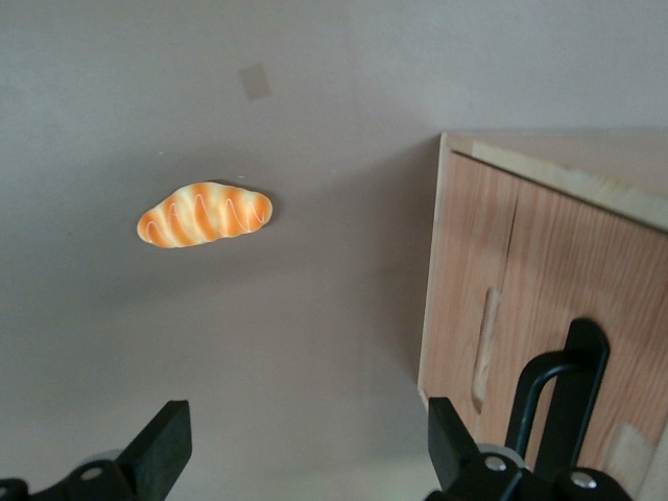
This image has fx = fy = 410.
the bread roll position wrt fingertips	Left 4.7 in, then up 2.2 in, then forward 9.8 in.
